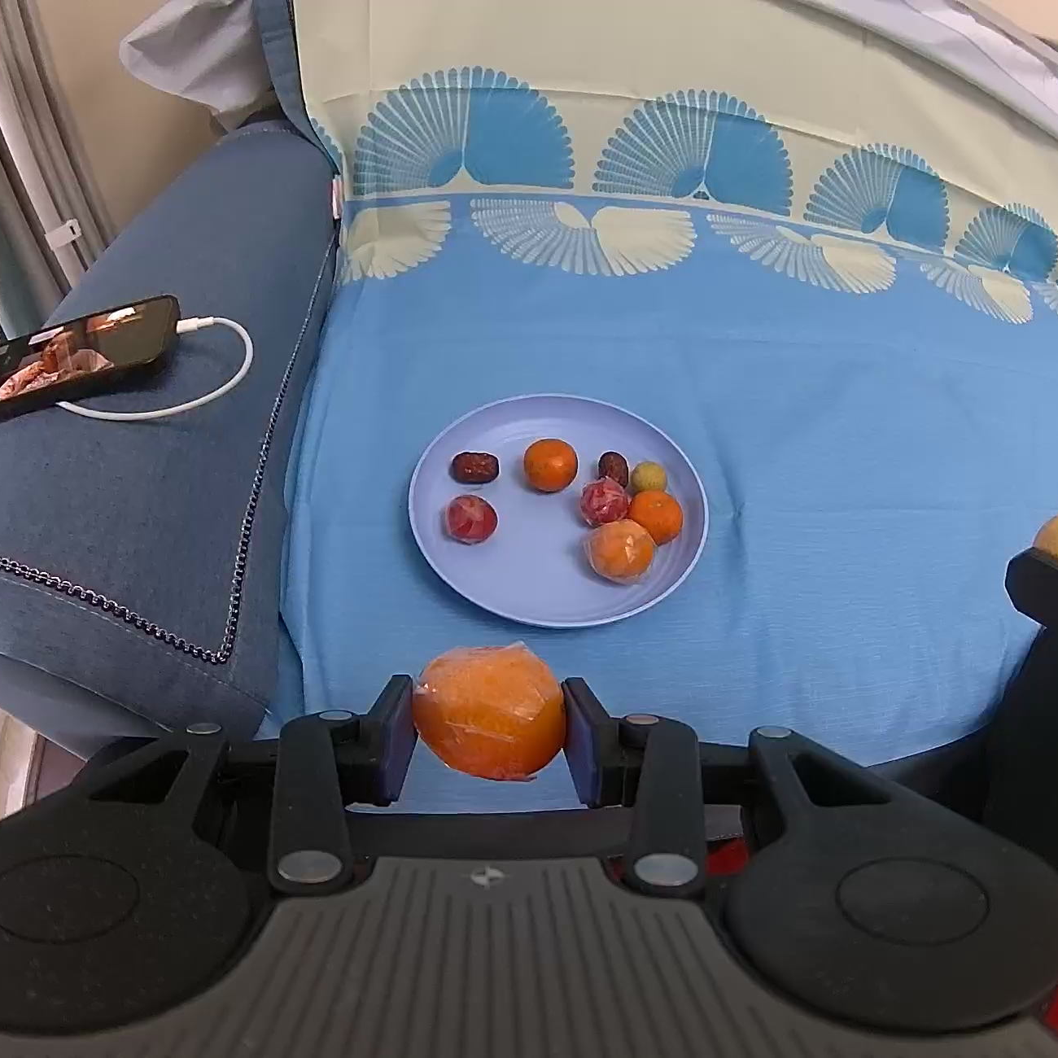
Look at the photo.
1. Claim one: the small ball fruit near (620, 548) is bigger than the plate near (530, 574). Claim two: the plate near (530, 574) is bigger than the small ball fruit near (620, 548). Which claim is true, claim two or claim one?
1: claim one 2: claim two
2
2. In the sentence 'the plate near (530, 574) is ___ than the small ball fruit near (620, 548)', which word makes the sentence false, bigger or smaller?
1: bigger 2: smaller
2
